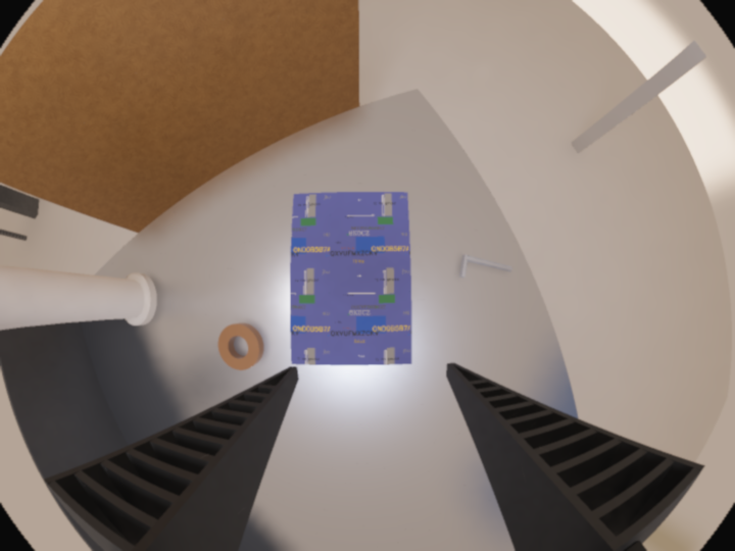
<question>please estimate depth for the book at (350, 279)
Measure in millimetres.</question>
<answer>349 mm.</answer>
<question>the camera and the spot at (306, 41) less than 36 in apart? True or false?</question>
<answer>True.</answer>
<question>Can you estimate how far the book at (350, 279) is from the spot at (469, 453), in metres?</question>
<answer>0.331 m.</answer>
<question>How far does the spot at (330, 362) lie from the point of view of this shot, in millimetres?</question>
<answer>339 mm.</answer>
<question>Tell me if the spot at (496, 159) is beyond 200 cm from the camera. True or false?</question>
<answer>False.</answer>
